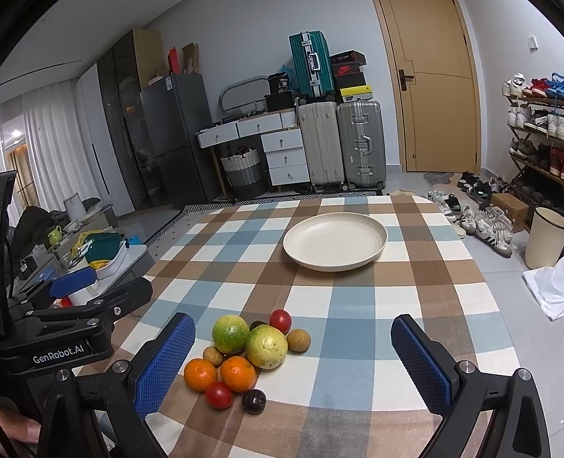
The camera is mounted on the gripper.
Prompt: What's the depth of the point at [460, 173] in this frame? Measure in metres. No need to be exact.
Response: 1.91 m

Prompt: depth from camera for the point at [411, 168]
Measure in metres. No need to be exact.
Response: 2.12 m

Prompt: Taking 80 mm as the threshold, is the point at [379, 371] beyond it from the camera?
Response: Yes

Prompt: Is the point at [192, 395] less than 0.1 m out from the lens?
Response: No

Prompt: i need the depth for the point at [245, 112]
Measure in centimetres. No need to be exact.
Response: 217 cm

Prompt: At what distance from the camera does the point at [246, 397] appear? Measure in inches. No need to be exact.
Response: 8 in

